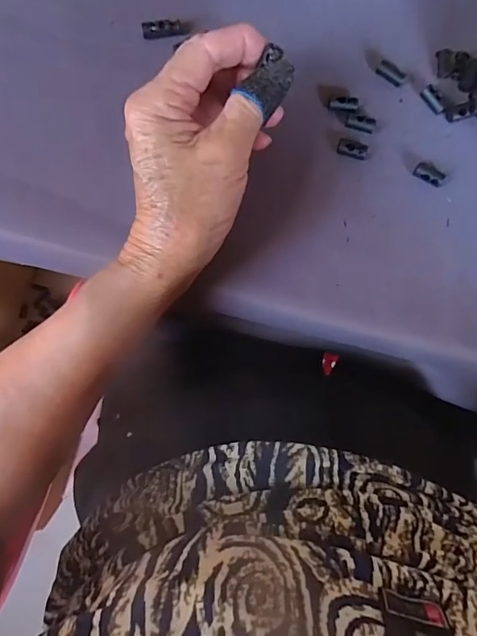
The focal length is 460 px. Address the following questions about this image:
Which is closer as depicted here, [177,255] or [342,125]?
[177,255]

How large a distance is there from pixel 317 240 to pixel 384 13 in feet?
0.513

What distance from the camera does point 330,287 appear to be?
0.941 ft

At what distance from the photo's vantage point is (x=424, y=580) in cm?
19.8

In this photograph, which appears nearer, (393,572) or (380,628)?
(380,628)

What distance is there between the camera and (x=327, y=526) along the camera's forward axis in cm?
22.6

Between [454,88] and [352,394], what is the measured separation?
0.258m

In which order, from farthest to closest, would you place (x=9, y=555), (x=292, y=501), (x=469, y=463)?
1. (x=469, y=463)
2. (x=9, y=555)
3. (x=292, y=501)

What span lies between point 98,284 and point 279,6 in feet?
0.718

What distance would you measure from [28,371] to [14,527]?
110 mm

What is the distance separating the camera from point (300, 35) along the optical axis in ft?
0.976

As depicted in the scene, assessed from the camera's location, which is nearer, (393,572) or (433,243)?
(393,572)

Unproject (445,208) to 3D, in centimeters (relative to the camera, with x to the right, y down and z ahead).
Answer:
(13.3, -7.0, 29.2)

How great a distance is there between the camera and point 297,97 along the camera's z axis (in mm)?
295

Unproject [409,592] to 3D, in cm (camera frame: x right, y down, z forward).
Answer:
(7.3, 11.7, 19.5)

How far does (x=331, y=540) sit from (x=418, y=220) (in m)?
0.198

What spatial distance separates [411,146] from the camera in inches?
11.55

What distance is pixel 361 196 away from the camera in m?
0.292

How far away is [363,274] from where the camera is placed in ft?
0.948

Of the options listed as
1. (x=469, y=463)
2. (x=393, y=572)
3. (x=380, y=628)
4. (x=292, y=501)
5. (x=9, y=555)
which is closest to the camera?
(x=380, y=628)

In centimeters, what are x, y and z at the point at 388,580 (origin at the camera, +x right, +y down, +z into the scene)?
(6.5, 11.3, 19.6)

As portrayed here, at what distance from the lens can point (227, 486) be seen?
25.8 centimetres

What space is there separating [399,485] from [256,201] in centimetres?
18.5
